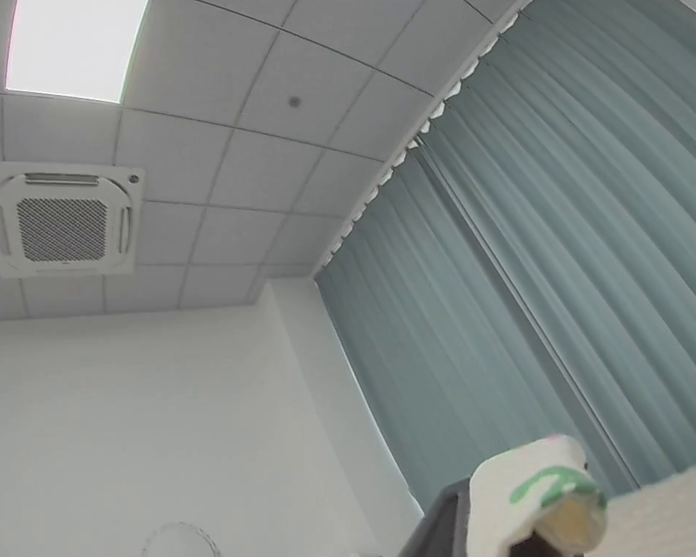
the spot at (369, 23) vs the spot at (301, 449) nearer = spot at (369, 23)
the spot at (652, 238) vs the spot at (123, 283) nearer = spot at (652, 238)
the spot at (189, 481) vs the spot at (488, 61) nearer = spot at (488, 61)
the spot at (385, 119) observed depth (centimetres) = 241
the spot at (488, 61) ↔ the spot at (652, 238) distance (centimetres) = 150
point-to-point distance the spot at (385, 119)–the spot at (123, 283) (centimetres) = 219
dist the spot at (301, 449) to the spot at (369, 23) (centimetres) = 296
